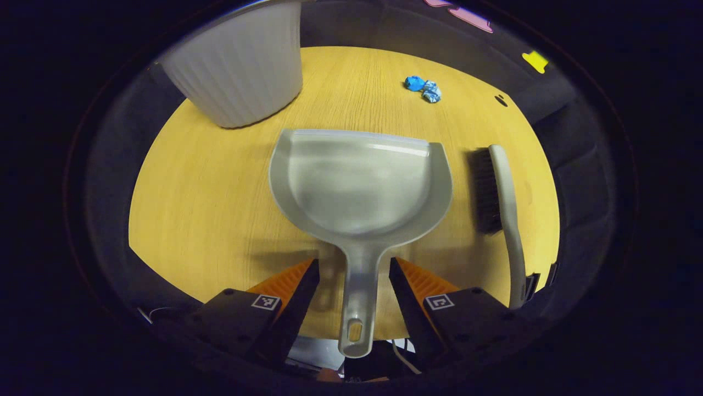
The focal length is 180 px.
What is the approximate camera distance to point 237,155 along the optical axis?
0.217 meters

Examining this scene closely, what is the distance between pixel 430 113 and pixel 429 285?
28.8 centimetres

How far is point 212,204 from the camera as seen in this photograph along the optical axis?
200 mm

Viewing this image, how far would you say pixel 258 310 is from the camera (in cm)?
6.2

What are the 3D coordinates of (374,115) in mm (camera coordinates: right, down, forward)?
(36, -146, 234)

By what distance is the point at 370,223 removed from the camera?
0.642 feet

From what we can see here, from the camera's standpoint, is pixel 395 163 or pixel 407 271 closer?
pixel 407 271

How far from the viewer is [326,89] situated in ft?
0.811

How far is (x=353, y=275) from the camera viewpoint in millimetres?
129

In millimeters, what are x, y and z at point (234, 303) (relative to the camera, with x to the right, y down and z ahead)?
(-61, 61, 62)

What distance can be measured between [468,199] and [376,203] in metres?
0.140

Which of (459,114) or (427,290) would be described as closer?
(427,290)

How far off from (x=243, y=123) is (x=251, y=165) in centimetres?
8.8

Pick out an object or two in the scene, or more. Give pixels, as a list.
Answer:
- grey bin (236, 66)

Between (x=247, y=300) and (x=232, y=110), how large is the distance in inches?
9.92

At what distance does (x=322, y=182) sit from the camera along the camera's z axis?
206 millimetres

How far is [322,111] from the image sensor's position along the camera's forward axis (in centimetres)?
23.4

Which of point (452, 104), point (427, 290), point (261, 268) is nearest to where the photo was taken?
point (427, 290)
